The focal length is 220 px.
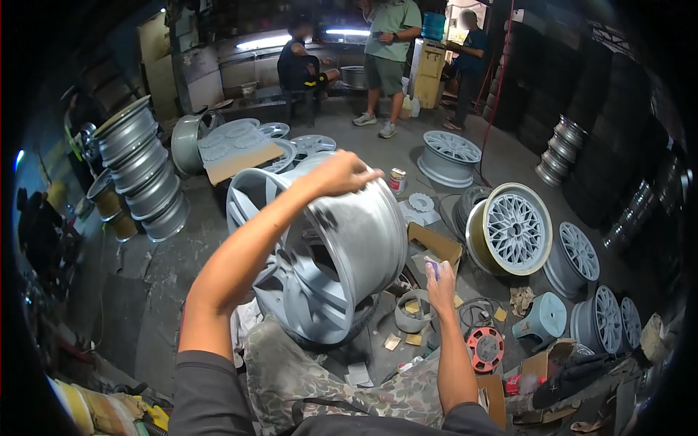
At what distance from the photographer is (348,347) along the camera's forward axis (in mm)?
809

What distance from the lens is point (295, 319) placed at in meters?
0.656

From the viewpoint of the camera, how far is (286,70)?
1.596m

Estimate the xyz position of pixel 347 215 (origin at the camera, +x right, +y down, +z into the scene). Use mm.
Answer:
(-17, -25, 516)

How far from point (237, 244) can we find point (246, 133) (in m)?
1.229

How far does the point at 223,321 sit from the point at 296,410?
0.331 meters

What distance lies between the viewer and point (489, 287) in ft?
3.246

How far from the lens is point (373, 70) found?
68.54 inches

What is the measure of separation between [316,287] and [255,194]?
0.918 feet

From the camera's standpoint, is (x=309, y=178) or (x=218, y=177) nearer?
(x=309, y=178)

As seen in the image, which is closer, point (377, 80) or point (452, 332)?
point (452, 332)

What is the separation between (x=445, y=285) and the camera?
480 mm

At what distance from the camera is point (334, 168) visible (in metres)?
0.342

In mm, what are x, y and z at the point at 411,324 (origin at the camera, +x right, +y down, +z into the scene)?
(223, 383, 800)

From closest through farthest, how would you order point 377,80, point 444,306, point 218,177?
point 444,306 → point 218,177 → point 377,80

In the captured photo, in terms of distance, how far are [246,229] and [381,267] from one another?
0.408 metres

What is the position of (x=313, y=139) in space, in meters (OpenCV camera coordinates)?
(-0.322, -0.669, 1.609)

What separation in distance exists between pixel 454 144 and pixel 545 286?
4.151 ft

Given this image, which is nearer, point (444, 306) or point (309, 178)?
point (309, 178)

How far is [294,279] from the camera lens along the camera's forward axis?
24.35 inches

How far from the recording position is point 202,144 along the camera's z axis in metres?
1.111

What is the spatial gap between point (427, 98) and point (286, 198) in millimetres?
2868

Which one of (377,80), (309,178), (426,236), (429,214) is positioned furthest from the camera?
(377,80)
